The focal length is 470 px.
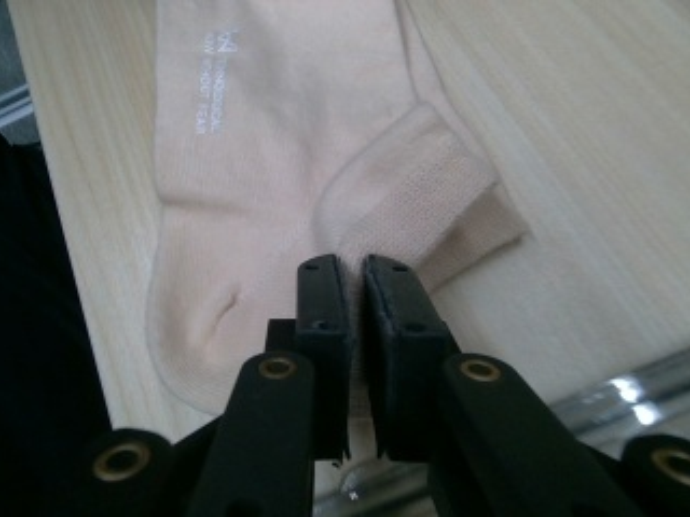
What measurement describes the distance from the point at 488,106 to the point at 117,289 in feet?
0.44

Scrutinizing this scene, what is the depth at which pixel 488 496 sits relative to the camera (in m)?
0.05

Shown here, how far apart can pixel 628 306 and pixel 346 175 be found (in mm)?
81

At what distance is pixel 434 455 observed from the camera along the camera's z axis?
75 millimetres

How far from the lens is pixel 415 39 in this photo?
16.5 cm

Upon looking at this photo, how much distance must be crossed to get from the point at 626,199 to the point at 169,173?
14.0 cm

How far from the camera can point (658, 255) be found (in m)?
0.13

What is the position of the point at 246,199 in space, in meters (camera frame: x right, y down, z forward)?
(-0.029, -0.017, 0.136)

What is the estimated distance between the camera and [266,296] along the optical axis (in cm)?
11.4

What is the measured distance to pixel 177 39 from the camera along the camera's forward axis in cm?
17.9

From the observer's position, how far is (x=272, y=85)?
0.16 metres

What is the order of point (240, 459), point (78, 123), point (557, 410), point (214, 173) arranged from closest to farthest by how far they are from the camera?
1. point (240, 459)
2. point (557, 410)
3. point (214, 173)
4. point (78, 123)

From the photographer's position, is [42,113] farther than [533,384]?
Yes

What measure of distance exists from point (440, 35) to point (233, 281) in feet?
0.38

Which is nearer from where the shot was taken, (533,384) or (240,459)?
(240,459)

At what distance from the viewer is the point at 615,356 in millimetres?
123

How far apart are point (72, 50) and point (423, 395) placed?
20.7 cm

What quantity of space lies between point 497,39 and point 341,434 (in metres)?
0.14

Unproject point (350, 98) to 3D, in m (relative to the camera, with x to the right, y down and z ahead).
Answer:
(0.001, -0.053, 0.155)

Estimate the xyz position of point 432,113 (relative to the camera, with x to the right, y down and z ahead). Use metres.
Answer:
(0.024, -0.041, 0.134)

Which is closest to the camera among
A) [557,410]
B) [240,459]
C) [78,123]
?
[240,459]

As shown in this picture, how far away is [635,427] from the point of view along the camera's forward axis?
11.7 cm

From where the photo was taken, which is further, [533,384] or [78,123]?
[78,123]
